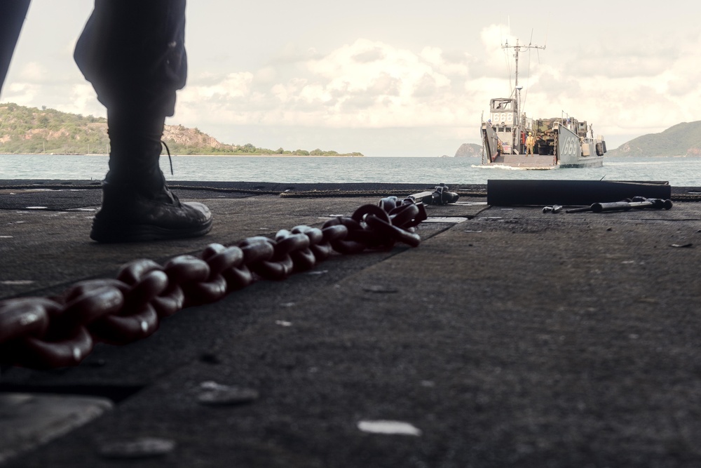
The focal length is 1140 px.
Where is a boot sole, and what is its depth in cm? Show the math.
Pixel: (143, 232)
Endpoints: (90, 234), (210, 229)
Size in the image = √((210 - 90)² + (234 - 229)²) = 120 px
Real size ≈ 27.2 cm
Depth = focal length · real size / size in the image = 1140 · 27.2 / 120 = 258.4 cm
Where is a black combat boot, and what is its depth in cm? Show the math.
Pixel: (141, 190)
Endpoints: (111, 114), (160, 239)
Size in the image = √((160 - 111)² + (239 - 114)²) = 134 px
Real size ≈ 30.3 cm
Depth = focal length · real size / size in the image = 1140 · 30.3 / 134 = 257.8 cm
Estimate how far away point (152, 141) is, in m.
2.59
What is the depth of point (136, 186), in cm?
256.9
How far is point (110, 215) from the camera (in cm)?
255.4
